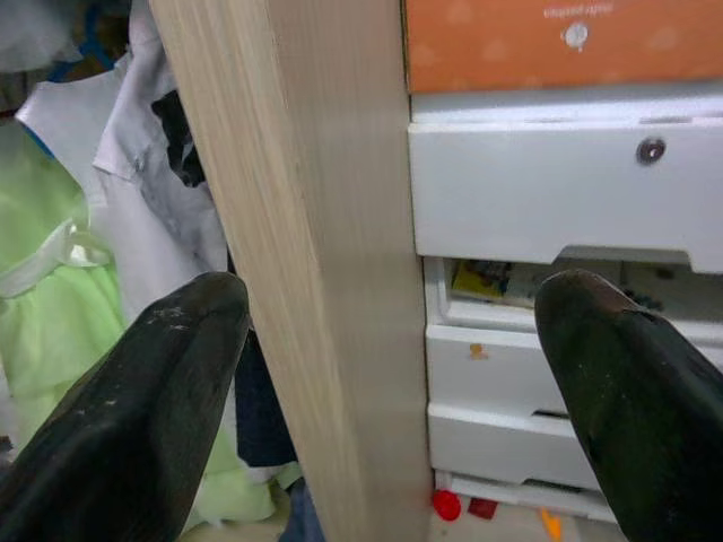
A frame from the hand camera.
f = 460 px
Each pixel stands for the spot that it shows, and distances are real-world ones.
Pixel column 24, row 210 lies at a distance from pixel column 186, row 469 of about 23 inches.
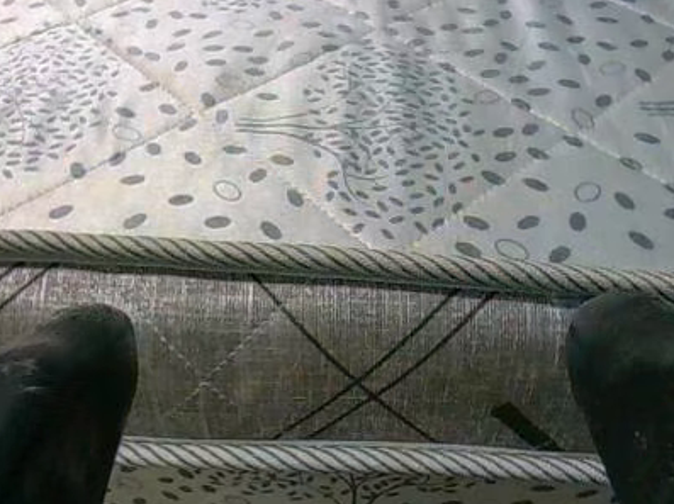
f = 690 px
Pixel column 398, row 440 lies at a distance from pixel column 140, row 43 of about 8 inches.
